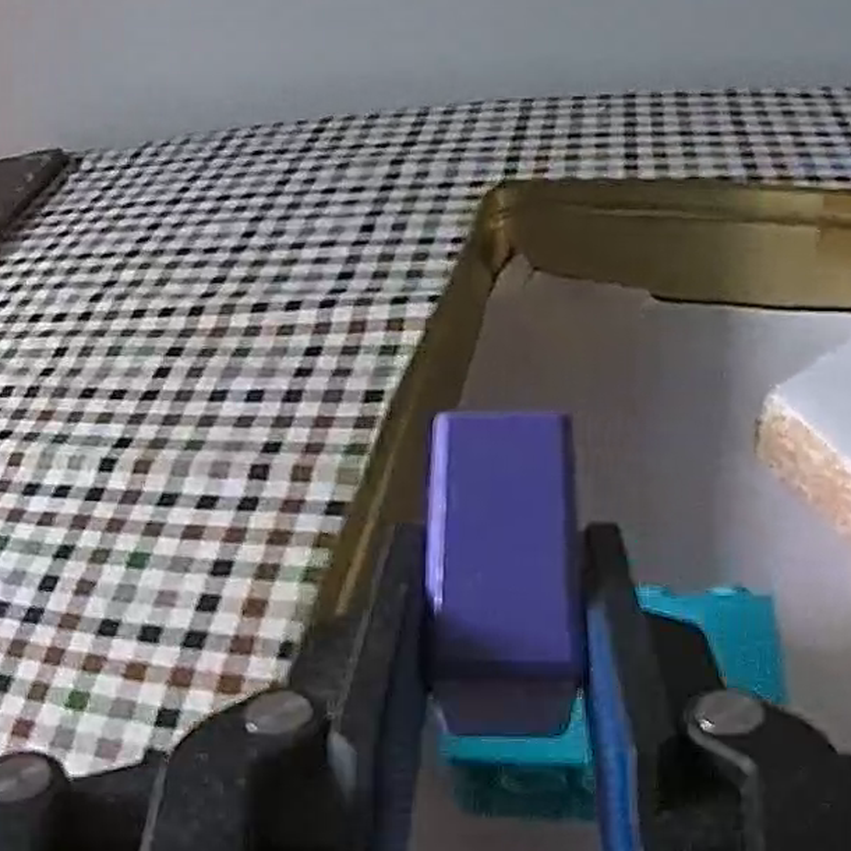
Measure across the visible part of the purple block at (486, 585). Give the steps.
True size ≈ 1.9 cm
Endpoints: (426, 587), (580, 584)
Size in pixels = sqrt((580 - 426)^2 + (587 - 584)^2) = 154 px
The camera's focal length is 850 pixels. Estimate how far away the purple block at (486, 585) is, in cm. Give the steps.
Distance from the camera = focal length * true size / size in pixels = 850 * 1.9 / 154 = 10.5 cm
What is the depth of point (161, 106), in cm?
48.5
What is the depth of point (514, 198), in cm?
26.5
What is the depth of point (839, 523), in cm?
20.2
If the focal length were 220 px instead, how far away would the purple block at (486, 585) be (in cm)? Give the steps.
Distance from the camera = focal length * true size / size in pixels = 220 * 1.9 / 154 = 2.7 cm
